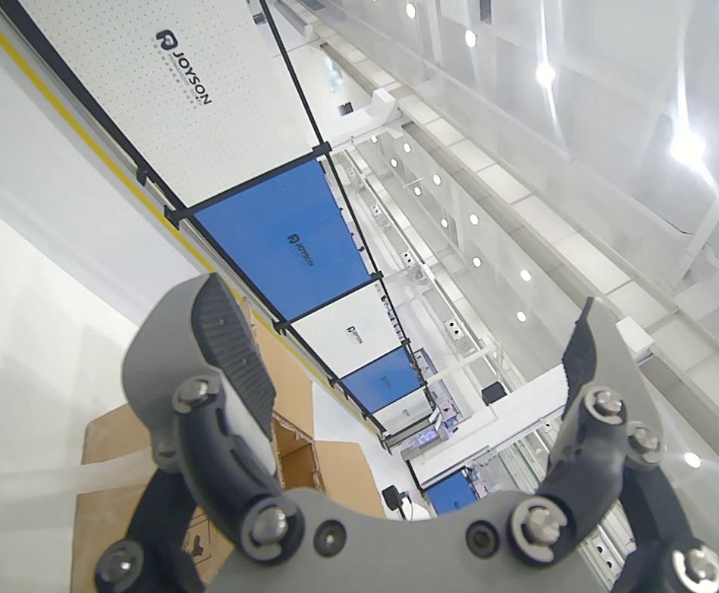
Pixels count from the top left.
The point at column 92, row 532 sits 37.7 centimeters from the camera.
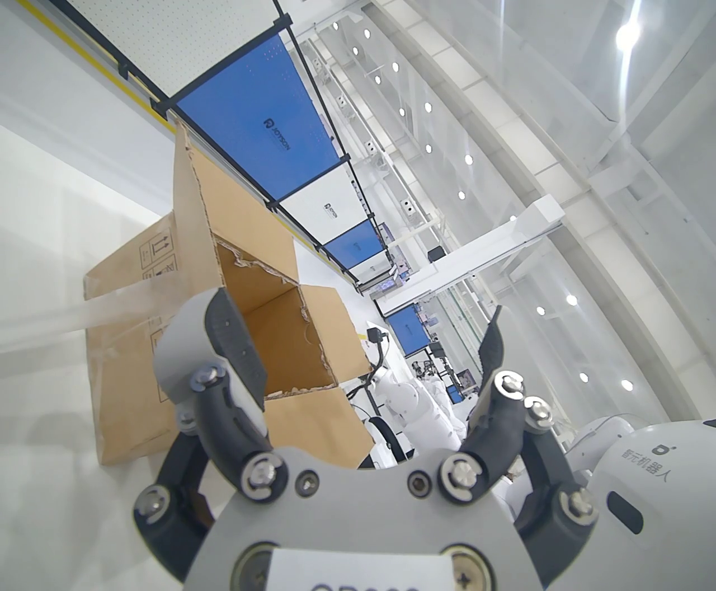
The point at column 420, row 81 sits 550.2 centimeters from the camera.
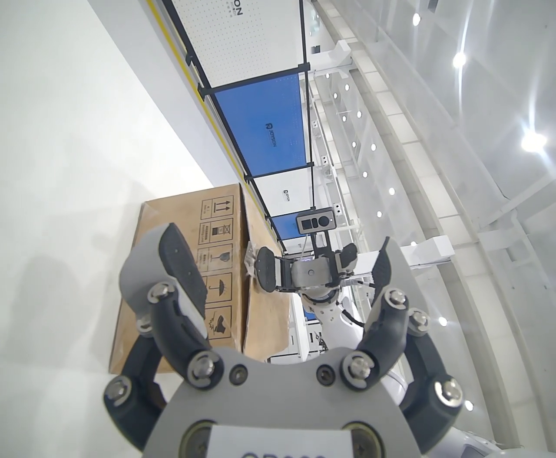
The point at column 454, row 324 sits 458.1 centimeters from the camera.
